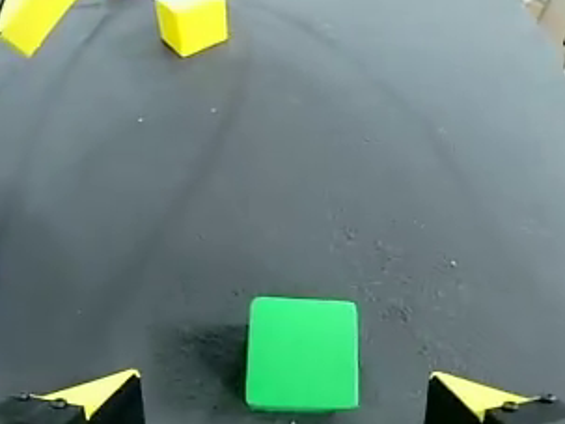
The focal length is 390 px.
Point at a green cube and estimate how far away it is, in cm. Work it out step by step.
Position in the image: (301, 353)
Opposite edges: (247, 354), (358, 354)
Apparent size = 358 - 247 = 111 px
Real size ≈ 3.1 cm
Depth = focal length · real size / apparent size = 390 · 3.1 / 111 = 10.9 cm
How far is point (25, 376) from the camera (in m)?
0.121
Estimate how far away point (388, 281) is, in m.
0.148
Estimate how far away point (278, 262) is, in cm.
14.9
